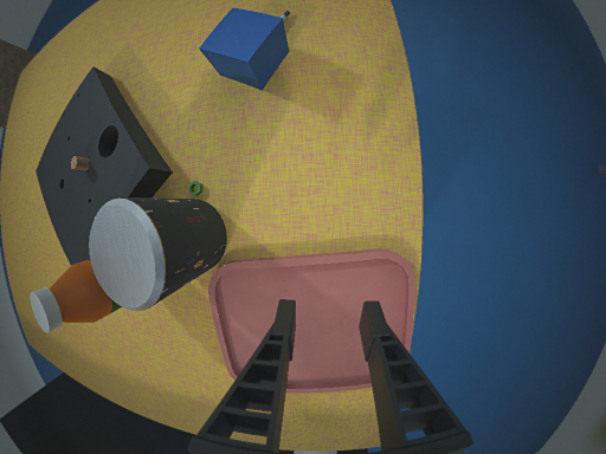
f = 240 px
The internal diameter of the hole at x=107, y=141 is 3.6 centimeters.
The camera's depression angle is 83 degrees.
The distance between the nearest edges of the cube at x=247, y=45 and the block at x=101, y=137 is 10.5 centimeters.
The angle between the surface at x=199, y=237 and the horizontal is 90 degrees.
